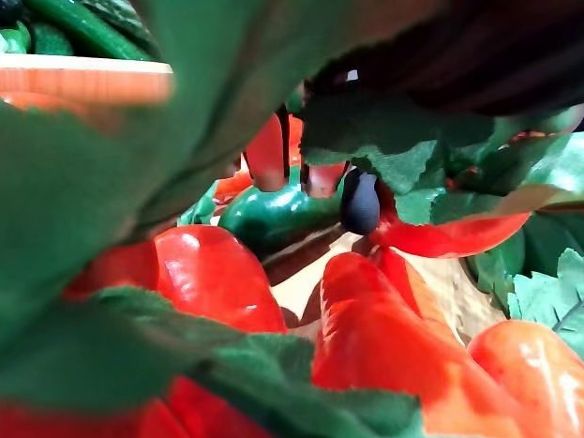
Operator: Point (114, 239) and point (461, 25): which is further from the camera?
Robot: Point (114, 239) sits farther back.
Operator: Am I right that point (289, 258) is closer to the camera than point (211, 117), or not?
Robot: nope
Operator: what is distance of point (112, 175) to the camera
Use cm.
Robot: It's about 6.8 centimeters away.
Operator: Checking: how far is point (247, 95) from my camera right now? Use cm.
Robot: Estimated at 7.2 centimeters.
